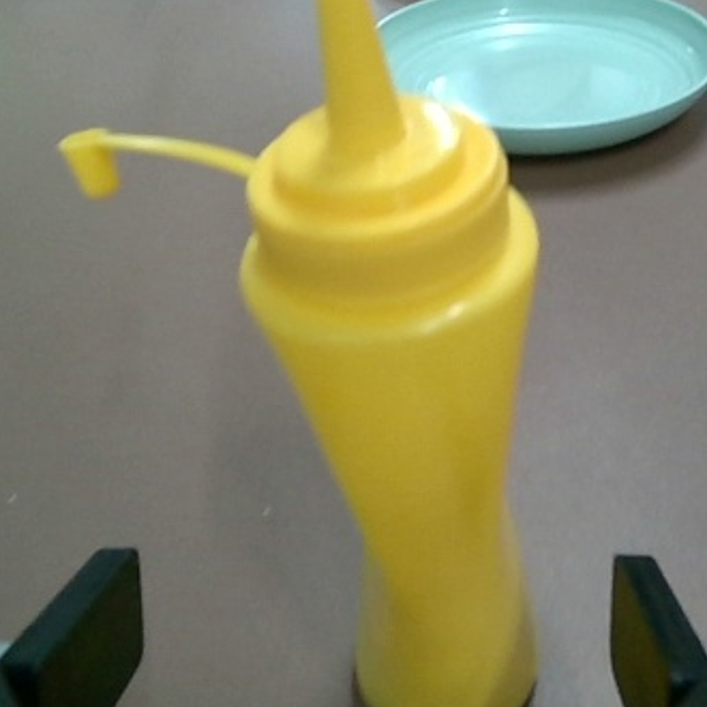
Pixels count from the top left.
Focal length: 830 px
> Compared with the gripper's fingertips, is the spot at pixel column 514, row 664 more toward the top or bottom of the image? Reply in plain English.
The spot at pixel column 514, row 664 is nearer the bottom of the image than the gripper's fingertips.
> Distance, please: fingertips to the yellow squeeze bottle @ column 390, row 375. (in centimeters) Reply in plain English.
Around 5.7 cm, I'd say.
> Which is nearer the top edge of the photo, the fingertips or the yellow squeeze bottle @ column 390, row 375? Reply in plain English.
The yellow squeeze bottle @ column 390, row 375 is closer to the top edge than the fingertips.
